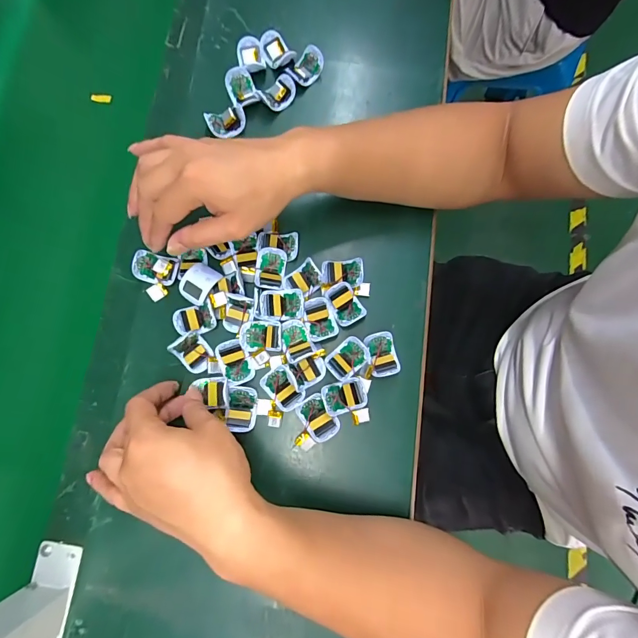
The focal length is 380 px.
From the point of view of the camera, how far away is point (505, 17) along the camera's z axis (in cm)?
64.3

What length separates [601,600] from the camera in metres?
0.25

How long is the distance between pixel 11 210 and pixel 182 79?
0.33m

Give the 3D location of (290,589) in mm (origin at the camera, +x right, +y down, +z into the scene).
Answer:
(-19, 183, 256)

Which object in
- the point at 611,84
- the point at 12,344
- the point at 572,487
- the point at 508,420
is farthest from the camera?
the point at 12,344

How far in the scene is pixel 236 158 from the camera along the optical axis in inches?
11.90

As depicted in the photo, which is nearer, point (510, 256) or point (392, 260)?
point (392, 260)

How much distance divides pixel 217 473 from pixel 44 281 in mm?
502

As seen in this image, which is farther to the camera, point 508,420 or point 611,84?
point 508,420

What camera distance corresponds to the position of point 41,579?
0.34 meters

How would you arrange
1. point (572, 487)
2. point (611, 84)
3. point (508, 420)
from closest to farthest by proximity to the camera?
point (611, 84) < point (572, 487) < point (508, 420)

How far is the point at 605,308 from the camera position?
0.955 feet

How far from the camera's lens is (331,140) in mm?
324

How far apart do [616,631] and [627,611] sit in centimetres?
1.9

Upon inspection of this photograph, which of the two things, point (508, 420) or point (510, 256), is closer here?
point (508, 420)

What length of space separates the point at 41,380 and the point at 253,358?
0.40 m

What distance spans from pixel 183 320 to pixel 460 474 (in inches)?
15.26

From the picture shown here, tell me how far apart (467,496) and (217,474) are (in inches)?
14.14

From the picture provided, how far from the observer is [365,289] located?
0.39m

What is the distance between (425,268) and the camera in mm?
402

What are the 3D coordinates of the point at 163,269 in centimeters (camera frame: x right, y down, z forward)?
(-15.8, -5.0, 38.4)

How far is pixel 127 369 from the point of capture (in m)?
0.38

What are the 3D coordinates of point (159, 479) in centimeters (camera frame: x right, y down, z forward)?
(-11.1, 11.2, 26.4)
